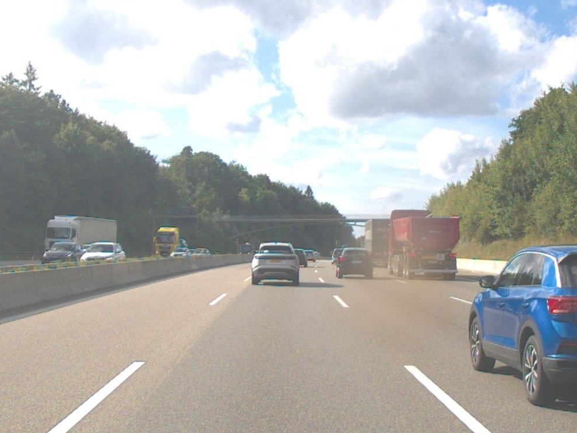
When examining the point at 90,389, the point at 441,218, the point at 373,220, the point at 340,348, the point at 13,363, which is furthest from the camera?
the point at 373,220

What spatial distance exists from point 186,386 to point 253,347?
3.96 metres

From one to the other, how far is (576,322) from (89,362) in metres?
6.57

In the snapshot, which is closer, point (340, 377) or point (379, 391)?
point (379, 391)

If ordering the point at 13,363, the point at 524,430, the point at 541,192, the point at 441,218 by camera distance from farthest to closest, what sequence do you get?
the point at 541,192 → the point at 441,218 → the point at 13,363 → the point at 524,430

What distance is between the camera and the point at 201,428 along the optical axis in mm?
7943

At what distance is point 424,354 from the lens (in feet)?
44.3

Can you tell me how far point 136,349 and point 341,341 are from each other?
3.40 metres

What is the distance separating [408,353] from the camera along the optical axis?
13711 millimetres

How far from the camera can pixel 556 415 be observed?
855cm

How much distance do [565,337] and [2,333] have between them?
34.7 ft

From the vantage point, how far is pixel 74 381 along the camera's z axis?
412 inches

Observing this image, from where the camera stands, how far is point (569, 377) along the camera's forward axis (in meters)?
7.80

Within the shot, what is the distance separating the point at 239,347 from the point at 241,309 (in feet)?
27.8

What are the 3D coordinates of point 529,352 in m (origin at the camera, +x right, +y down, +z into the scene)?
(2.42, 1.30, 9.39)

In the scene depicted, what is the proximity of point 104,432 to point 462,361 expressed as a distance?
631cm

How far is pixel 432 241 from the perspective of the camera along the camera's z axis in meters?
45.1

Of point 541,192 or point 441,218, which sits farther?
point 541,192

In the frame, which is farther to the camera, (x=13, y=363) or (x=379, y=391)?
(x=13, y=363)

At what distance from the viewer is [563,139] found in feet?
197

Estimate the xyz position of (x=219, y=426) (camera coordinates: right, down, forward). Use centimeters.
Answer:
(-58, 171, 795)

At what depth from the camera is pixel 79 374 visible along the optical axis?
1104 centimetres

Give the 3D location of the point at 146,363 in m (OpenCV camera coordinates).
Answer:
(-1.84, 1.81, 12.11)
